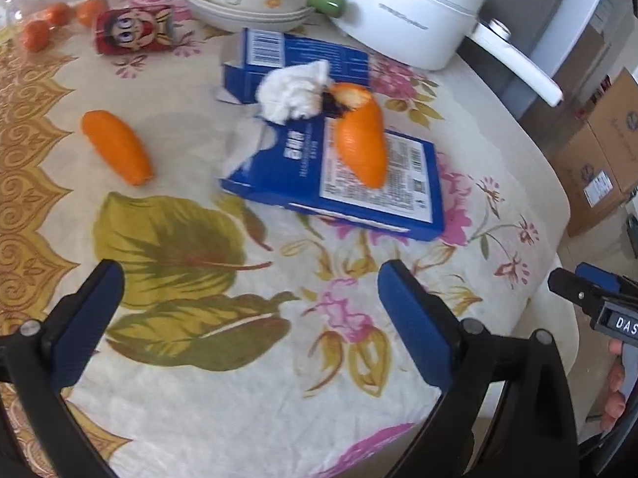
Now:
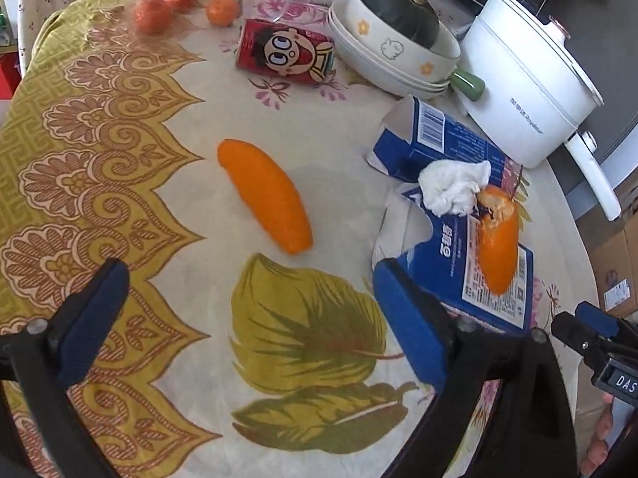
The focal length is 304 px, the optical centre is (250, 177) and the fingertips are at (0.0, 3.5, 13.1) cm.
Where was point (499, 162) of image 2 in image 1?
[362, 63]
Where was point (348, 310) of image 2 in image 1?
[197, 226]
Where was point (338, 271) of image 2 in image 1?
[185, 194]
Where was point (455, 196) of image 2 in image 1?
[289, 100]
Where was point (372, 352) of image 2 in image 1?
[229, 263]
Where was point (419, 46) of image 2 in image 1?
out of view
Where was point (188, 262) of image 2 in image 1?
[61, 211]
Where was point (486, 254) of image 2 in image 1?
[345, 148]
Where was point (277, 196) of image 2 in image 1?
[118, 142]
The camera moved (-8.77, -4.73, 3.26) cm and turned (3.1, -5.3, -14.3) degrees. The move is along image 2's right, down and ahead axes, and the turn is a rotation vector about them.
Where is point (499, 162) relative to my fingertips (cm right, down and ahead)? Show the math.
In image 1: (362, 63)
Lens distortion: too large to triangulate
Estimated depth ≈ 21.6 cm
Right of the camera ≈ 23.7 cm
Down from the camera ≈ -1.4 cm
Offset = (right, down, depth) − fingertips = (23.7, -1.4, 21.6) − (0.0, 3.5, 13.1) = (23.7, -4.9, 8.5) cm
Between the fingers? no
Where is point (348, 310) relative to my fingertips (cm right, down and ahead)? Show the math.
In image 1: (197, 226)
Lens distortion: too large to triangulate
Estimated depth ≈ 17.2 cm
Right of the camera ≈ 6.2 cm
Down from the camera ≈ 8.4 cm
Offset = (right, down, depth) − fingertips = (6.2, 8.4, 17.2) − (0.0, 3.5, 13.1) = (6.2, 4.9, 4.1) cm
Between the fingers? no
